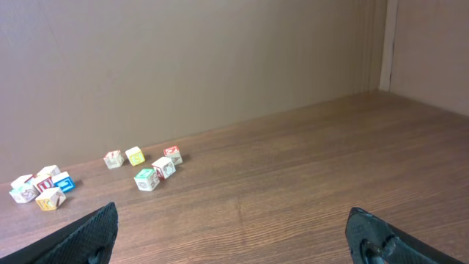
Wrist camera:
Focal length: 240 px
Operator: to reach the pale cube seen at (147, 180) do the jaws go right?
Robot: nope
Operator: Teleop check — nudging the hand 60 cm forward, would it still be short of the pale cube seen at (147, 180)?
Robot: nope
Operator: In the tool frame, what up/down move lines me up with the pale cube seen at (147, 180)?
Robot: down: 19.1 cm
